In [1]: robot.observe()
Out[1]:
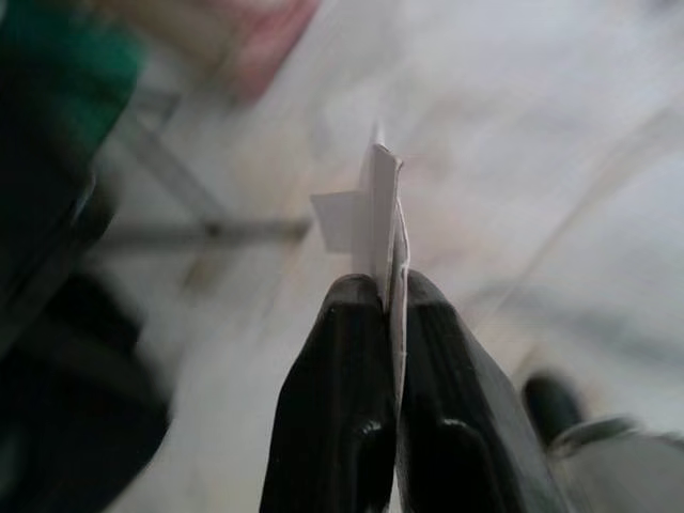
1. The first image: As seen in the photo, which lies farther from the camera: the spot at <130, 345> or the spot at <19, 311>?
the spot at <130, 345>
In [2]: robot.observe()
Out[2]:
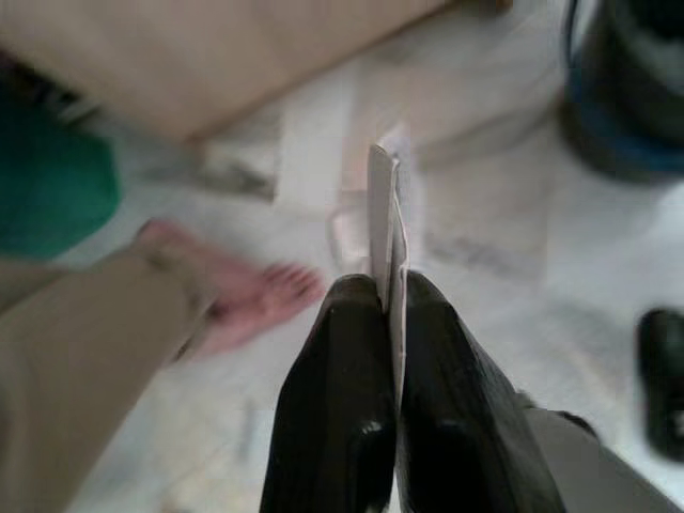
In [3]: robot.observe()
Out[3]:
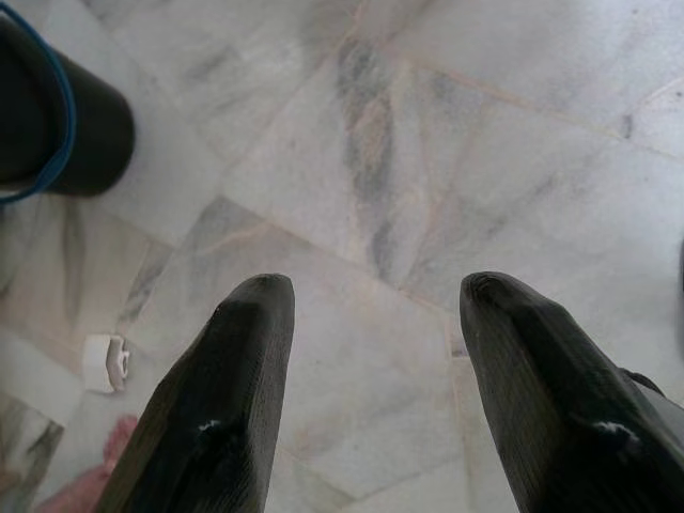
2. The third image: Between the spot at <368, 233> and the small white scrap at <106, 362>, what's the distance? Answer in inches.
21 inches
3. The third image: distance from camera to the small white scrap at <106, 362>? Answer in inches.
31 inches
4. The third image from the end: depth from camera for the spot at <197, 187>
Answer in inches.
34 inches
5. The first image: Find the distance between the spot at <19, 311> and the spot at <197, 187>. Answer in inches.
20 inches
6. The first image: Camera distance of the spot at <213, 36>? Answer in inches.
28 inches
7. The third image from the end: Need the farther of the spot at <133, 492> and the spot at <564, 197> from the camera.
the spot at <133, 492>
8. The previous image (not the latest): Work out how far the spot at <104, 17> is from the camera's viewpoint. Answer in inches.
16 inches
